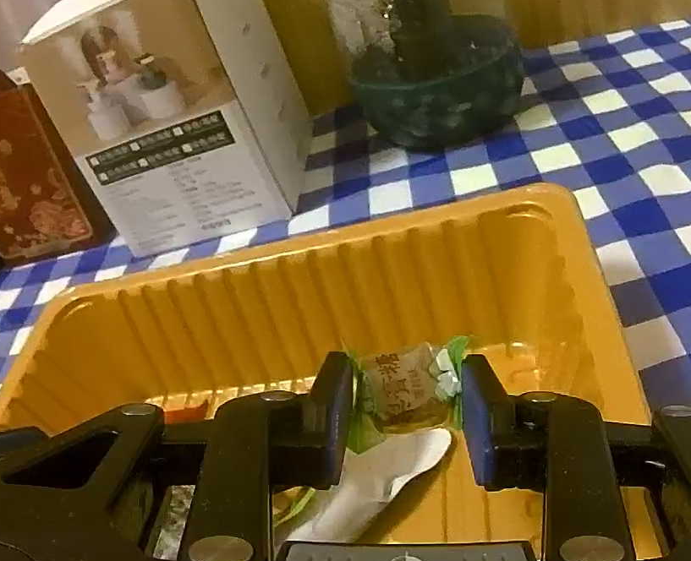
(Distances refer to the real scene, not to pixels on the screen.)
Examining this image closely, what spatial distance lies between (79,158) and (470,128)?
0.272m

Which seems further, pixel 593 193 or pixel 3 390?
pixel 593 193

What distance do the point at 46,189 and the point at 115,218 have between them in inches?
2.95

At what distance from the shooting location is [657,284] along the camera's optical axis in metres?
0.278

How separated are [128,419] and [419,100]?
349 millimetres

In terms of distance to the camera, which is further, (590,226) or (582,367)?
(590,226)

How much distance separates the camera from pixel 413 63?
1.257 ft

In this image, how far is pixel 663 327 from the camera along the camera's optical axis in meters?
0.259

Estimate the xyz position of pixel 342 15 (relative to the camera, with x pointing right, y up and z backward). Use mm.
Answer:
(-4, 173, -390)

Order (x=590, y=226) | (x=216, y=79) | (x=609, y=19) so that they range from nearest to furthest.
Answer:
(x=590, y=226) → (x=216, y=79) → (x=609, y=19)

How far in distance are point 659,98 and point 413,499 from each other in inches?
12.95

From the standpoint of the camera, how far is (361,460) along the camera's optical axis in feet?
0.781

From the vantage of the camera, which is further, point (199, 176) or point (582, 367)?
point (199, 176)

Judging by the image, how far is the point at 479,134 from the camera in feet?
1.386

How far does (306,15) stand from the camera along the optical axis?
18.98 inches

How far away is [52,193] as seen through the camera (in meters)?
0.460

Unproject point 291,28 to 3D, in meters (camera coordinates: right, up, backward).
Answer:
(-0.047, 0.204, -0.488)

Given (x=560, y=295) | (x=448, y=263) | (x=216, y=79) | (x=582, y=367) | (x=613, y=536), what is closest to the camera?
(x=613, y=536)

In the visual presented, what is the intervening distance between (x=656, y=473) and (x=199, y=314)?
253 mm

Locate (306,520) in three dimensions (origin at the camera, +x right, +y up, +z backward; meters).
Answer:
(-0.015, -0.088, -0.220)

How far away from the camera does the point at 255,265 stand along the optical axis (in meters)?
0.289

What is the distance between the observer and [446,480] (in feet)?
0.799

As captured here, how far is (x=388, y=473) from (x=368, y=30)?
10.73 inches
